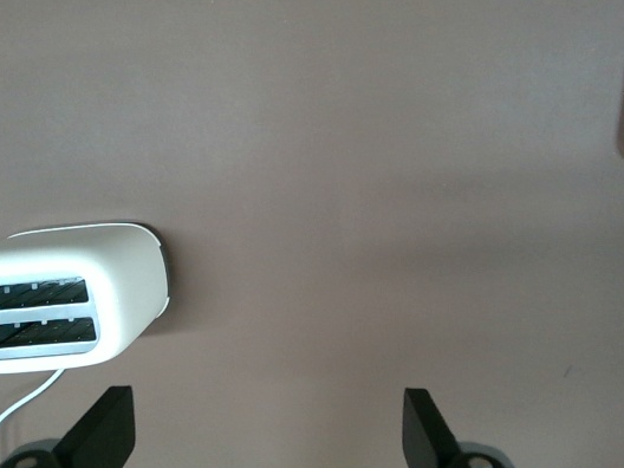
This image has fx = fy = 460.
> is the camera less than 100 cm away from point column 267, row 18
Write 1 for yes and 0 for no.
1
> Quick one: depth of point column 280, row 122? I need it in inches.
22 in.
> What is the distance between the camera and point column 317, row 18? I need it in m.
0.55 m.
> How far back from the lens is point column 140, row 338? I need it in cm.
62 cm.
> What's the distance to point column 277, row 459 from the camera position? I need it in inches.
26 in.
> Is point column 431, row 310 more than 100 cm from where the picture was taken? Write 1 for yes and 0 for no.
0
